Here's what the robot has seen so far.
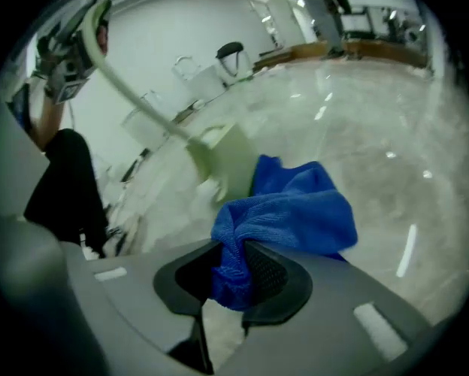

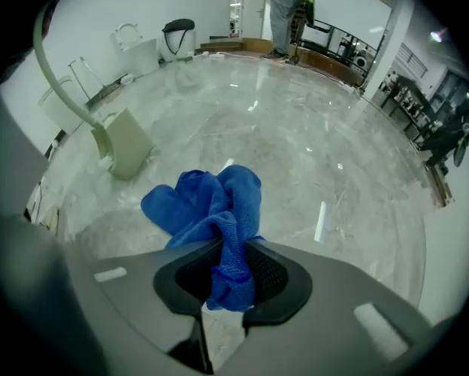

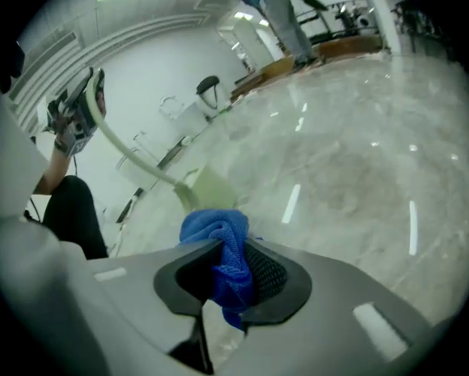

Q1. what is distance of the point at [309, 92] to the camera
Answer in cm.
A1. 37.5 centimeters

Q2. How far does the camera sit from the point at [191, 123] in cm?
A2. 136.6 centimeters

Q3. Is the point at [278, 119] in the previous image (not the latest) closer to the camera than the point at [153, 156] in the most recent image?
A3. Yes

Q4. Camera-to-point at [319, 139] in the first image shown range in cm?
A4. 17.6 centimeters

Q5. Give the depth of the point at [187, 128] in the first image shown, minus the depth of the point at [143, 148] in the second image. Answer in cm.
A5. 66.8 centimeters

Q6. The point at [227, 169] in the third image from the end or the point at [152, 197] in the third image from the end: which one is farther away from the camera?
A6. The point at [152, 197] in the third image from the end

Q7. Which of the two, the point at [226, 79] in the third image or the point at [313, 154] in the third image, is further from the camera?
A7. The point at [226, 79] in the third image

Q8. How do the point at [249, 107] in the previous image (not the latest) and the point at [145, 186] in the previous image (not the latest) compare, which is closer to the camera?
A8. The point at [145, 186] in the previous image (not the latest)

